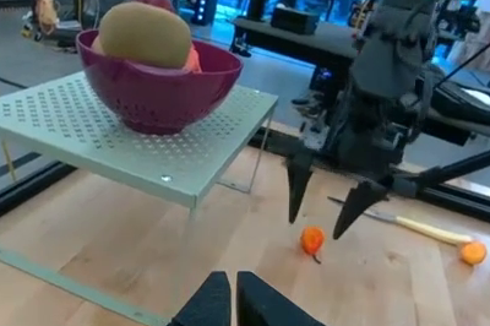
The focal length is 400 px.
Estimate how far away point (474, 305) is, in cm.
48.9
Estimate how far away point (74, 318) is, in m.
0.373
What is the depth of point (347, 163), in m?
0.457
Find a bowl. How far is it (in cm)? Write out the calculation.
Position in the image: (161, 99)
Edge pixels: (87, 78), (227, 93)
Size in the image = √((227 − 87)² + (93 − 78)²) = 141 px
True size ≈ 12.0 cm
Depth = focal length × true size ÷ size in the image = 400 × 12.0 ÷ 141 = 34.0 cm
